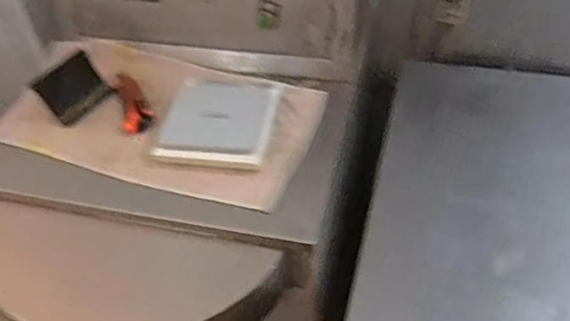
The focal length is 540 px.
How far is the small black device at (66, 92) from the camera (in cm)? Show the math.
Endpoints: (45, 104), (92, 66)
Physical size ≈ 9.2 cm
Apparent size = sqrt((92 - 45)^2 + (104 - 66)^2) = 60 px
Depth = focal length * physical size / apparent size = 540 * 9.2 / 60 = 82.8 cm
